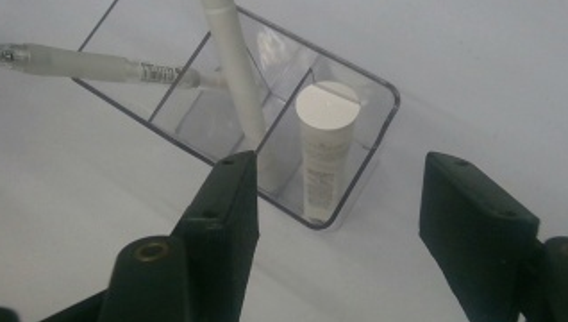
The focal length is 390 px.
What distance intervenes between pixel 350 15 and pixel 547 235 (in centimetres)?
18.2

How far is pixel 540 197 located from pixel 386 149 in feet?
0.304

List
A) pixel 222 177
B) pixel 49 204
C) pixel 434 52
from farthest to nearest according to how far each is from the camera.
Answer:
pixel 49 204, pixel 434 52, pixel 222 177

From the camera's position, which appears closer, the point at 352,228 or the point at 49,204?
the point at 352,228

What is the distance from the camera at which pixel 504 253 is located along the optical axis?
69 millimetres

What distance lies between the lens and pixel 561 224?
21.6 cm

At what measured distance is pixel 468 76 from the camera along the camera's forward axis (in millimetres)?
241

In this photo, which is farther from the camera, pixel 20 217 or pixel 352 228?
pixel 20 217

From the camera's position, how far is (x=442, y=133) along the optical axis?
0.237 m

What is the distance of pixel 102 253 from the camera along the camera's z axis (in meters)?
0.256

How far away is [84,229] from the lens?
26.1 cm

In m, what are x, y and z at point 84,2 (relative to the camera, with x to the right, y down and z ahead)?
(-0.151, -0.120, 0.298)

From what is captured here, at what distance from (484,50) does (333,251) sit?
16.0 cm

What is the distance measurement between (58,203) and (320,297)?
0.187 metres

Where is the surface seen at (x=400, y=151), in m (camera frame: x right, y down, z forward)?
(0.073, -0.006, 0.238)

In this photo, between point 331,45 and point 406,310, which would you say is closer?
point 406,310

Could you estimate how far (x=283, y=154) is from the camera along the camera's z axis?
9.81 inches

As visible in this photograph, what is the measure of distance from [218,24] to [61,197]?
7.37 inches

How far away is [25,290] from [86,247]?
4.9 centimetres

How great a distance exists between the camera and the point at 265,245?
0.240 metres

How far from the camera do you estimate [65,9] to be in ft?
0.982

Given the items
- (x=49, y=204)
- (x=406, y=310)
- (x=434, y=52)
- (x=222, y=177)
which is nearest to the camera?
(x=222, y=177)

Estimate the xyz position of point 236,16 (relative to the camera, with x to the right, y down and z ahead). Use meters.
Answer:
(-0.019, -0.057, 0.153)
